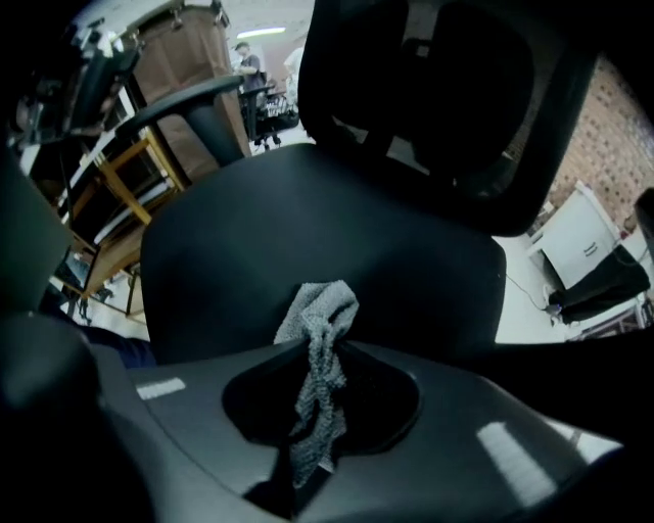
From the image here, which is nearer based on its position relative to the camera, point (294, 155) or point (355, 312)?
point (355, 312)

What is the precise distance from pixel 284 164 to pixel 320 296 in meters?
0.27

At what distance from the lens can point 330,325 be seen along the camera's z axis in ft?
0.35

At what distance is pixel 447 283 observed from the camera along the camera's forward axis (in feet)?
0.45

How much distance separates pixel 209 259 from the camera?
16.1cm

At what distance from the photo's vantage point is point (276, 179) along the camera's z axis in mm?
235

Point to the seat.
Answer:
(307, 225)

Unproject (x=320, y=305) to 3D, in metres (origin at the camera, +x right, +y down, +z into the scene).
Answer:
(-0.006, 0.031, 0.109)

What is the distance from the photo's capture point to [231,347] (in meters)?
0.12

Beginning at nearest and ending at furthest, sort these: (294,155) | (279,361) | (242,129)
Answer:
(279,361) → (294,155) → (242,129)

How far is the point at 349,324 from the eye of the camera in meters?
0.12

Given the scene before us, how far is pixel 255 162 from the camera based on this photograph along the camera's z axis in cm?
26.5

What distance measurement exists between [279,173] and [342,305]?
0.25 meters

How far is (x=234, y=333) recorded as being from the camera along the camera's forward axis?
12.5 cm

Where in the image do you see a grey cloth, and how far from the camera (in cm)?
(319,324), 10.2 cm

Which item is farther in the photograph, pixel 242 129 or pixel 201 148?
pixel 242 129

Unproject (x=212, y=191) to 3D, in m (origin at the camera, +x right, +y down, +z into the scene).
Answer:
(-0.206, -0.126, 0.221)

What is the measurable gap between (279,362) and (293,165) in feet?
0.99

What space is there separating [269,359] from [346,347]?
0.152 feet
